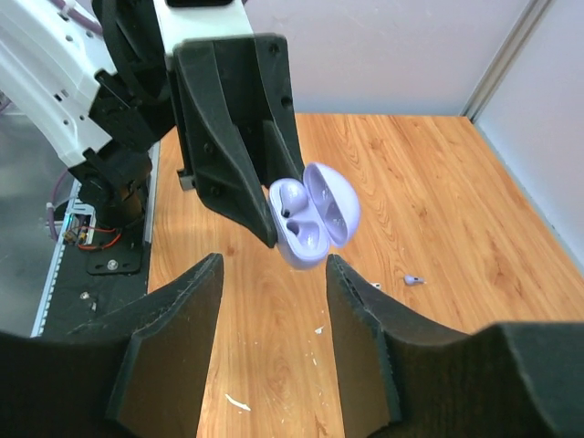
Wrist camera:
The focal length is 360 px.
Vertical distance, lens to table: 18.2 in.
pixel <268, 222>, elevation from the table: 12.2 in.
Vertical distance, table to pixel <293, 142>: 12.7 in.
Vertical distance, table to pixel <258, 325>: 0.0 in.
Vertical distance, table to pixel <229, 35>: 14.1 in.
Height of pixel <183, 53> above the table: 14.1 in.
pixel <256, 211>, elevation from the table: 12.2 in.
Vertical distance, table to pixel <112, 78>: 10.7 in.
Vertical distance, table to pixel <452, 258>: 0.0 in.
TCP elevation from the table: 13.1 in.
